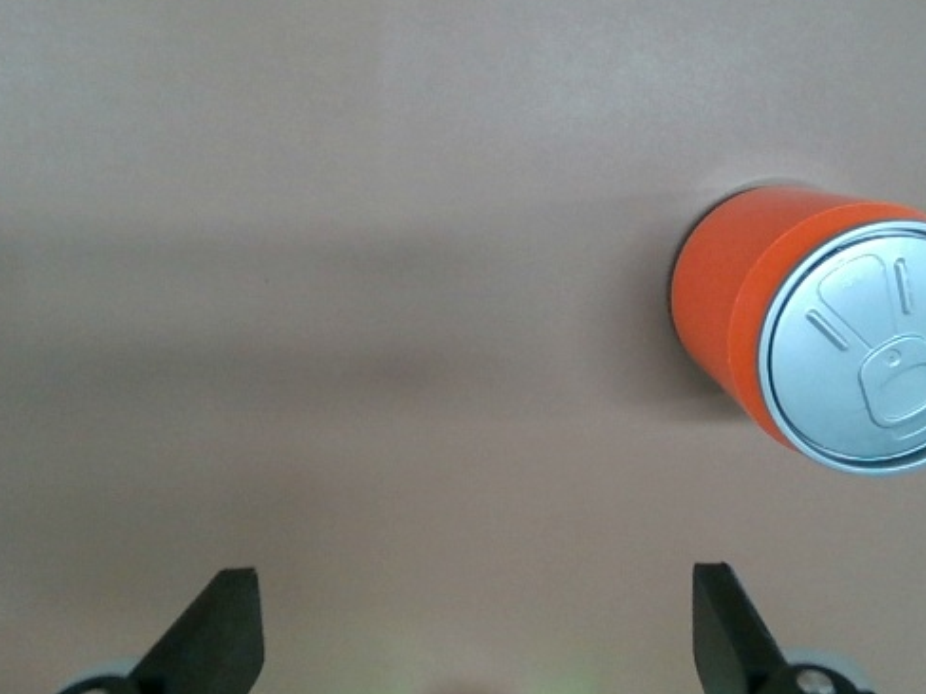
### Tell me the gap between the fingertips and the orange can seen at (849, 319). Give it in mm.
353

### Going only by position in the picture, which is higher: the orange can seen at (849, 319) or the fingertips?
the orange can seen at (849, 319)

